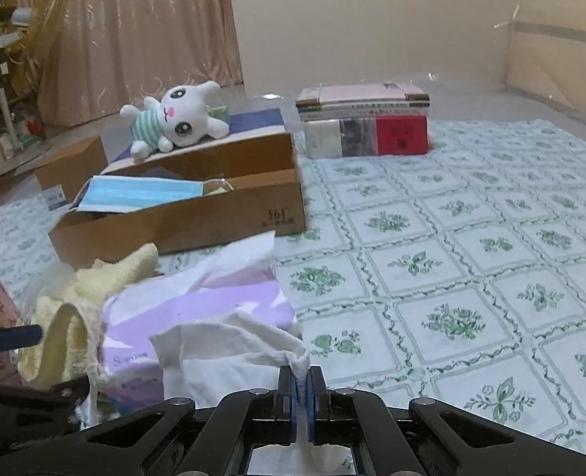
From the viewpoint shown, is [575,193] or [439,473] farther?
[575,193]

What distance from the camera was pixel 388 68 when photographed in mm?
1402

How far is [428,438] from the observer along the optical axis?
0.068 m

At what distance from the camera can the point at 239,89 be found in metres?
1.725

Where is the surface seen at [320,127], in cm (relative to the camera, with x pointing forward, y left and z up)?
(62.9, -4.7, 19.8)

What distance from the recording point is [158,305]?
230 millimetres

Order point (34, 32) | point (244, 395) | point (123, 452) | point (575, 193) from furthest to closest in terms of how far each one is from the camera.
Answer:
point (34, 32) > point (575, 193) > point (244, 395) > point (123, 452)

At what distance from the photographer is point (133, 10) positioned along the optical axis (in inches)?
68.23

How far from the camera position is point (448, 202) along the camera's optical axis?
0.442 meters

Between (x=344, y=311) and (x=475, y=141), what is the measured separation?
55.0 centimetres

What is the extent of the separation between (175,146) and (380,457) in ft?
2.202

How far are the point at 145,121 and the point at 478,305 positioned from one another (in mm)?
603

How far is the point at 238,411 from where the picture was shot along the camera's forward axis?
7.9cm

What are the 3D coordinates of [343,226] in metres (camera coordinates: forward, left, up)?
(0.428, -0.059, 0.015)

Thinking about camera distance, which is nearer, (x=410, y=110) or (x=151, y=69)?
(x=410, y=110)

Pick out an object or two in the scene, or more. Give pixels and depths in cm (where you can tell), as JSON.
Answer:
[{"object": "white cloth", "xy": [232, 355]}, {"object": "plush rabbit", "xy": [176, 119], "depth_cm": 60.0}, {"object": "cardboard box", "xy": [222, 226], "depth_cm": 41.5}]

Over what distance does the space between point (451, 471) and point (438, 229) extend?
0.368 metres

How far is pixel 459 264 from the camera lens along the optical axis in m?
0.337
